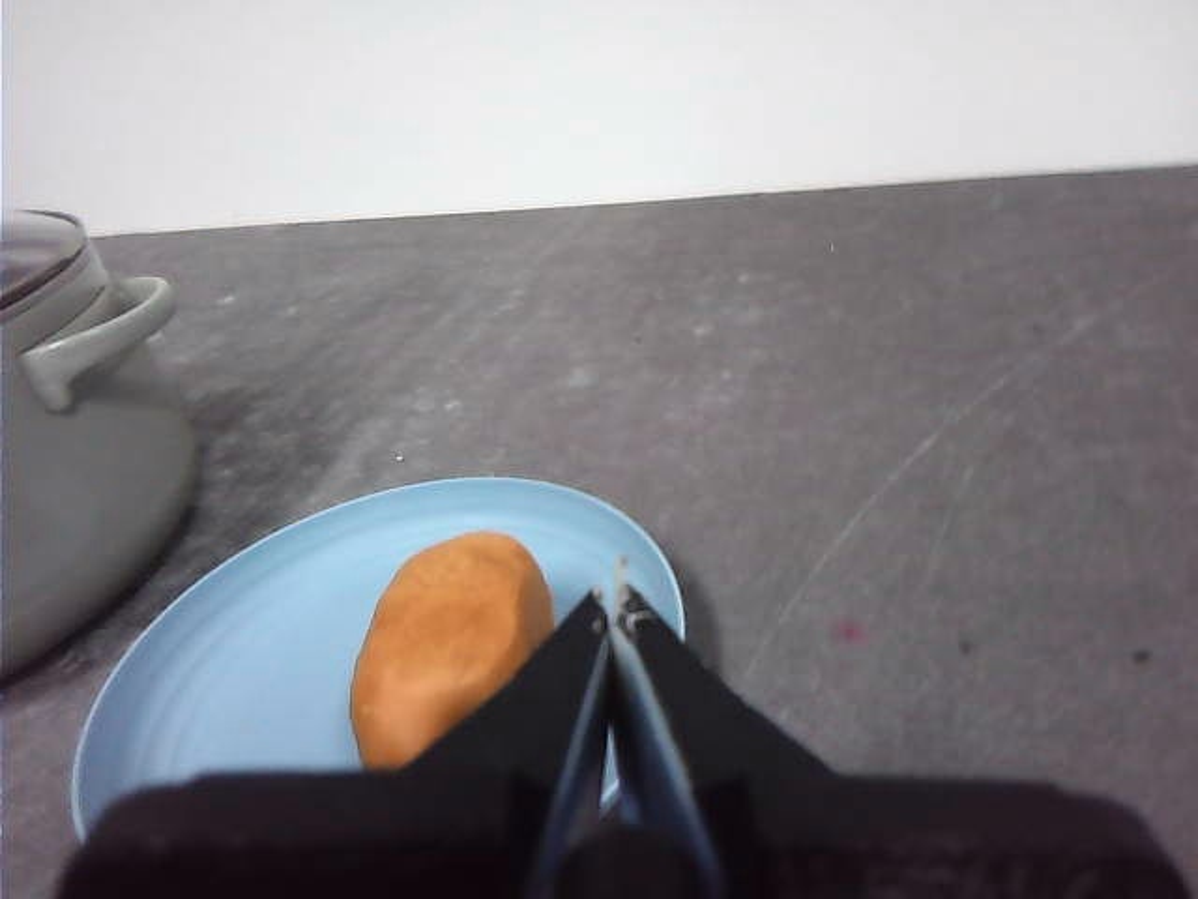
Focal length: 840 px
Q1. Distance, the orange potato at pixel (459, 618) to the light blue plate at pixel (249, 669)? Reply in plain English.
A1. The direct distance between the orange potato at pixel (459, 618) and the light blue plate at pixel (249, 669) works out to 11.8 cm.

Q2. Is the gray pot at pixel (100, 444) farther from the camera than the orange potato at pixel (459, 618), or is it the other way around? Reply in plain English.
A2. Comparing the orange potato at pixel (459, 618) and the gray pot at pixel (100, 444), the more distant object is the gray pot.

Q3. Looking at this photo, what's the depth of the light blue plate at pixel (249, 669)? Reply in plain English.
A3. The depth of the light blue plate at pixel (249, 669) is 31.5 cm.

